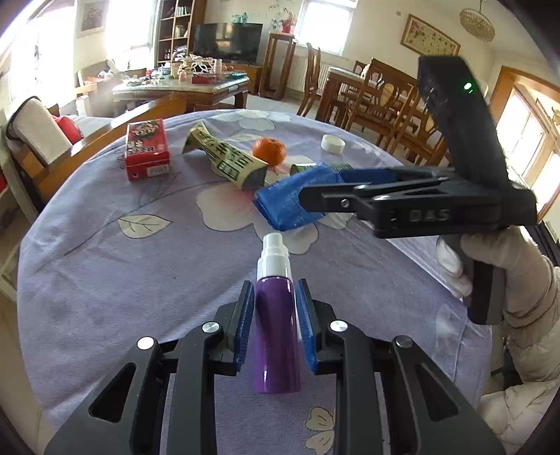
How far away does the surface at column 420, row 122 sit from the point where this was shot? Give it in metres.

1.41 metres.

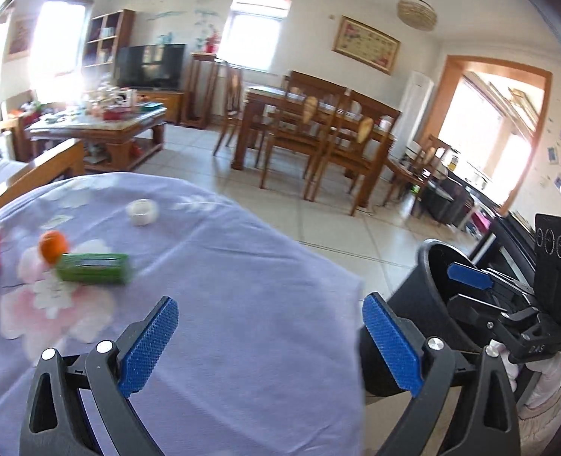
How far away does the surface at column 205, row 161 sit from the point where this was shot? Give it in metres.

2.02 metres.

